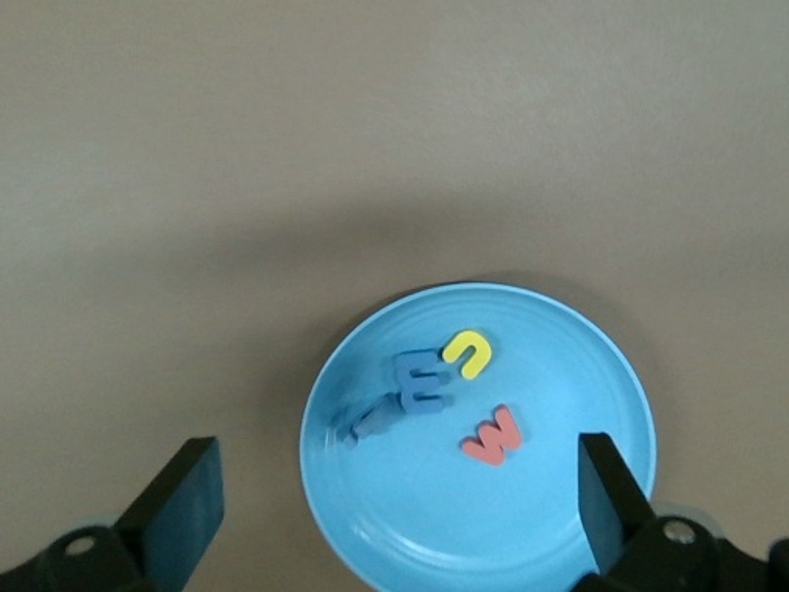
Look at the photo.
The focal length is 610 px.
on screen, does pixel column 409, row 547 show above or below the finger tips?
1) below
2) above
1

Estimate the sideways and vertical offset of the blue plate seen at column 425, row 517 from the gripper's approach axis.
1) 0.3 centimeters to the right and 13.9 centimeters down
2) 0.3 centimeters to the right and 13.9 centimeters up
1

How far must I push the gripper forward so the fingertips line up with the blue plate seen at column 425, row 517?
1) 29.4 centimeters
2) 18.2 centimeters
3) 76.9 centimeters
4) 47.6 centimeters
2

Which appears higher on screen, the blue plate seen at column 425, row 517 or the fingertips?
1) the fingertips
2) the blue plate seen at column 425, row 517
1

